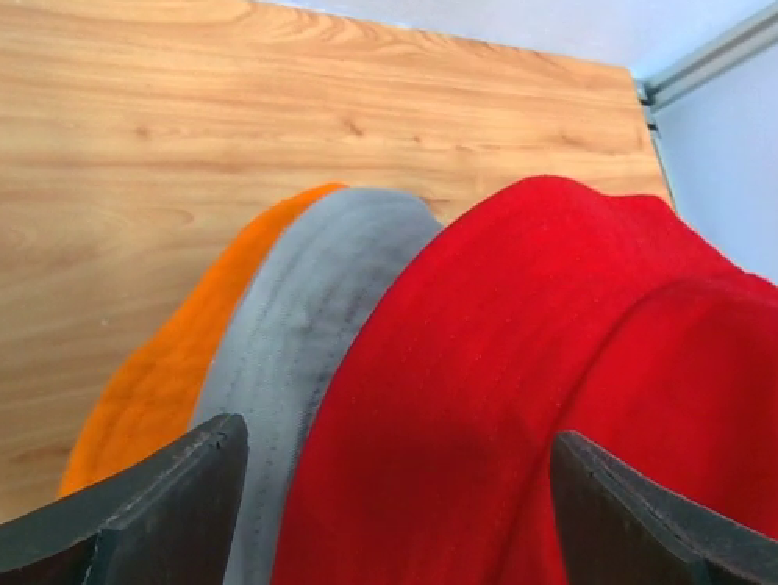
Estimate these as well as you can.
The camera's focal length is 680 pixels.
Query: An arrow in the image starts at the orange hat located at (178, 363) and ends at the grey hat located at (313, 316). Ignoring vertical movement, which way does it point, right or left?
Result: right
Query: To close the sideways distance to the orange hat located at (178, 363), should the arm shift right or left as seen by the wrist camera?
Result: left
